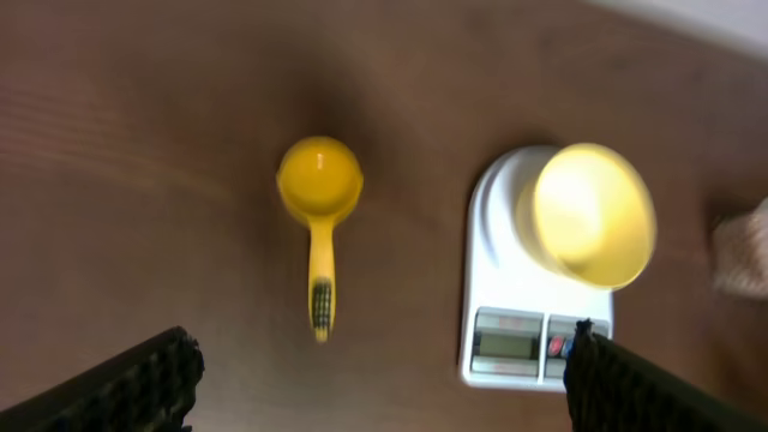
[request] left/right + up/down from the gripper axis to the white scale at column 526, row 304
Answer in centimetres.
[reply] right: 12.7 centimetres; down: 15.5 centimetres
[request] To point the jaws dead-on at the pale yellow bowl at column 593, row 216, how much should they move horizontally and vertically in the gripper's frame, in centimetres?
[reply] right: 19.4 centimetres; down: 8.8 centimetres
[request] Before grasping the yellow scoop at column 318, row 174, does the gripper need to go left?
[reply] yes
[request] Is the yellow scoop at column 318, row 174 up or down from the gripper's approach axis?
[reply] down
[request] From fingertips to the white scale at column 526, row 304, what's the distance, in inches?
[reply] 11.5 inches
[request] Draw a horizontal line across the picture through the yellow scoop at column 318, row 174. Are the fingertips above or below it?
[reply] below
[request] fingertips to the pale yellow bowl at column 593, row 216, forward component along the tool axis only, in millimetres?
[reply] 256 millimetres
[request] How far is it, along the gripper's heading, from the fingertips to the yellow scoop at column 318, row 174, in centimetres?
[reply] 25.3 centimetres
